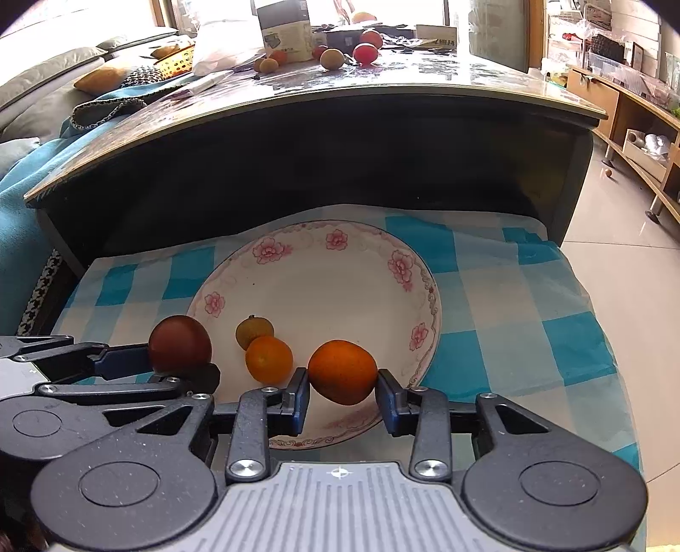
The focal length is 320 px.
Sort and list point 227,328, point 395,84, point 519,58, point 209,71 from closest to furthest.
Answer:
point 395,84, point 227,328, point 209,71, point 519,58

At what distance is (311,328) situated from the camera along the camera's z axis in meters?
0.22

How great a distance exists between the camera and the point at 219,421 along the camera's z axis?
0.09 meters

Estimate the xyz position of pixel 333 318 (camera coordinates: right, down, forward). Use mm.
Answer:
(-5, 13, 221)

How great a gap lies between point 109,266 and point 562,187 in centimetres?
50.0

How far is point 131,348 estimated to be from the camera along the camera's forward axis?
15.3 centimetres

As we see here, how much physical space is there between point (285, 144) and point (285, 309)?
0.13m

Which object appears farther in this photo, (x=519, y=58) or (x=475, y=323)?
(x=519, y=58)

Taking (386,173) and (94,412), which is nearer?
(94,412)

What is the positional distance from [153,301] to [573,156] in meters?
0.41

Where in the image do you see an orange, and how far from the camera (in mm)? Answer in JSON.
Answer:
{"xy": [342, 372], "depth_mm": 125}

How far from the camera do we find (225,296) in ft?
0.78

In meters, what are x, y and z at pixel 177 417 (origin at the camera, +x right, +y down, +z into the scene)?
(-0.047, 0.034, 0.077)

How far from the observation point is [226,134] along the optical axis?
0.686 feet

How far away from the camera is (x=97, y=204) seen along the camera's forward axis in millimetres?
257

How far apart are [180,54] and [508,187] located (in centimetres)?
120.0

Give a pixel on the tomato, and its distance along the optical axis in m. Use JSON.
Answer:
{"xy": [179, 343], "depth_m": 0.160}

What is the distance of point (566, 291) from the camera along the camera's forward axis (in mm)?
206

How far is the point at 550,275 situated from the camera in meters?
0.22
